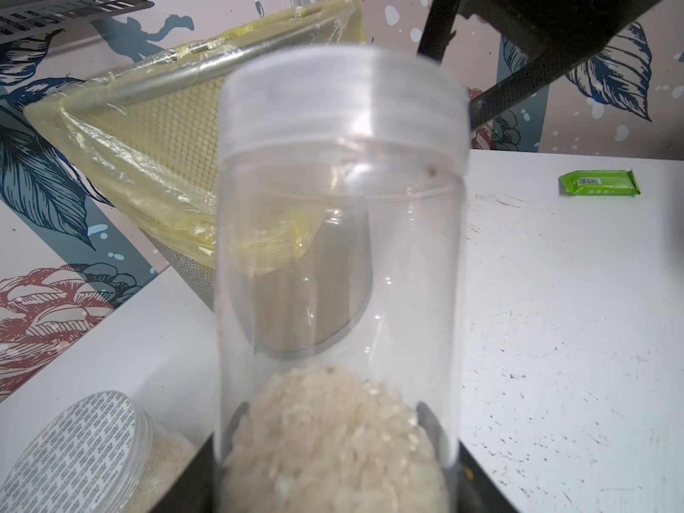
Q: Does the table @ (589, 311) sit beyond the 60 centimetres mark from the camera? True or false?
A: False.
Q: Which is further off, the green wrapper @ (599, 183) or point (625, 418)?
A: The green wrapper @ (599, 183).
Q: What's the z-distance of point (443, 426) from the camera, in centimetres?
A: 26.1 centimetres.
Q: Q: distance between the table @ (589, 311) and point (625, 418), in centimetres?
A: 10.0 centimetres.
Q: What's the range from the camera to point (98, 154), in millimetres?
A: 154 millimetres.
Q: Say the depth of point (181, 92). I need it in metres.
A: 0.142 metres.
